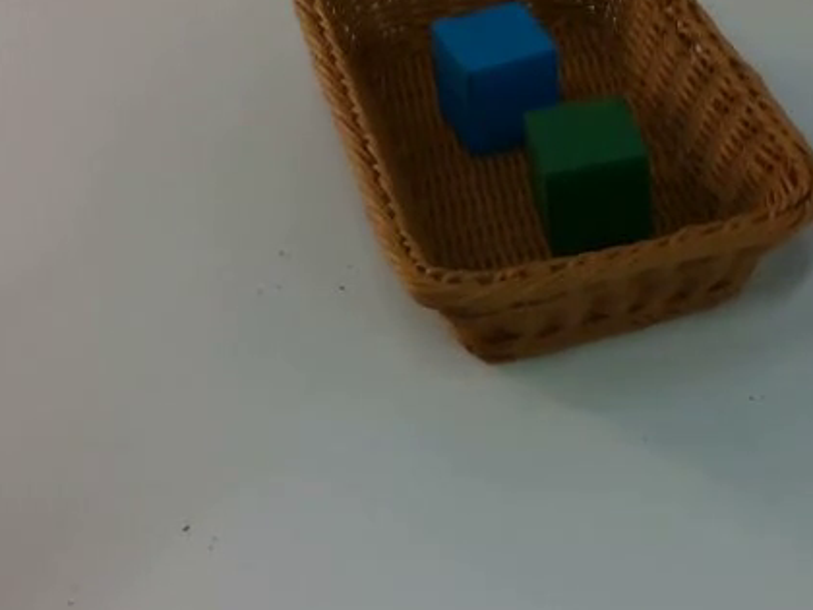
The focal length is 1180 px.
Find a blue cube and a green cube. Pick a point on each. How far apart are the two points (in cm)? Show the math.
Blue cube: pixel (494, 59), depth ≈ 57.9 cm
Green cube: pixel (585, 146), depth ≈ 53.3 cm
Gap across the image ≈ 6.9 cm
Depth gap = 57.9 − 53.3 = 4.6 cm
Total distance = √(gap across the image² + depth gap²) = √(6.9² + 4.6²) = 8.3 cm
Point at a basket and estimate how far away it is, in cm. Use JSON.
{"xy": [740, 181], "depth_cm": 56.3}
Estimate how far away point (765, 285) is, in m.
0.566
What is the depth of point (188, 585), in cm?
45.5
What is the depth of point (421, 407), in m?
0.514
